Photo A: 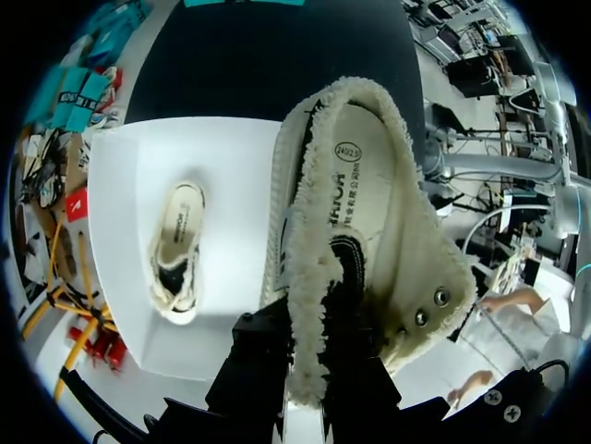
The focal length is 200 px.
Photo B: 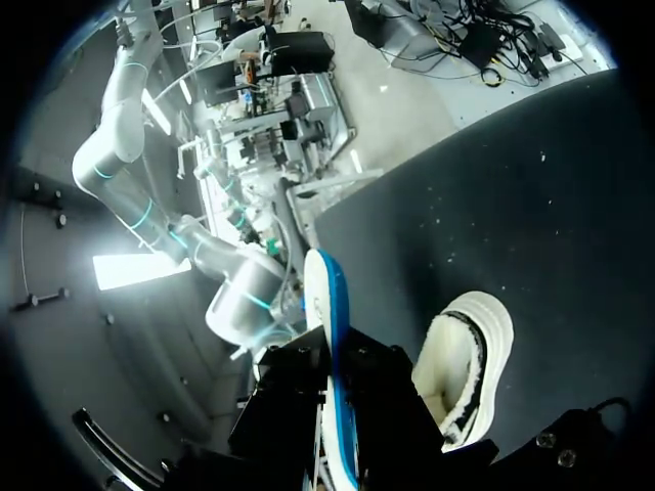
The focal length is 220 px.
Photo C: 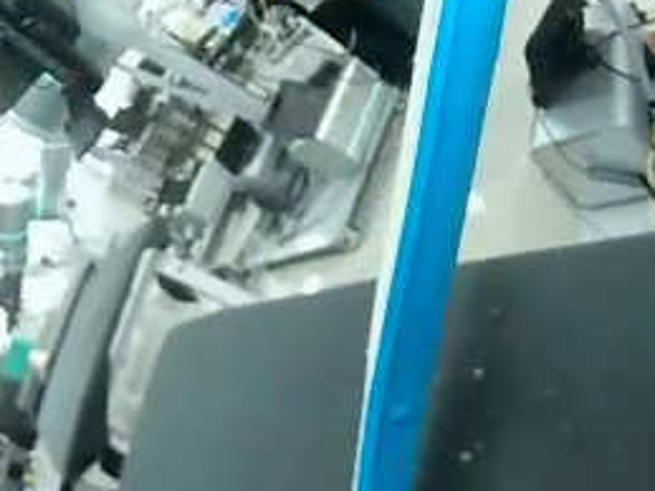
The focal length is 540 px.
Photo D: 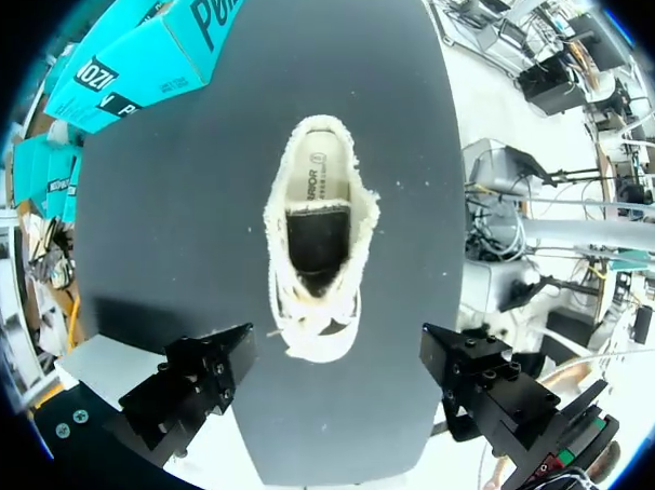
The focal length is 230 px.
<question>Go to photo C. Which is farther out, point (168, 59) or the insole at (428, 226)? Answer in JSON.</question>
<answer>{"value": "point (168, 59)"}</answer>
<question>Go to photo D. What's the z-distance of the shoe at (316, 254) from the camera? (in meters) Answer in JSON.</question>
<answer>{"value_m": 0.201}</answer>
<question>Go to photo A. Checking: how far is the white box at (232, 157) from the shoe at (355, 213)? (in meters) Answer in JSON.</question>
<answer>{"value_m": 0.263}</answer>
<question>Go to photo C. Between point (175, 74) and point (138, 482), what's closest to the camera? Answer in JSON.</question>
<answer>{"value": "point (138, 482)"}</answer>
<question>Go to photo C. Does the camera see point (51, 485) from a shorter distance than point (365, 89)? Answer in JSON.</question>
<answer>{"value": true}</answer>
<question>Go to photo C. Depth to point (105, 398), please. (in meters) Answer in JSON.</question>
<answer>{"value_m": 1.179}</answer>
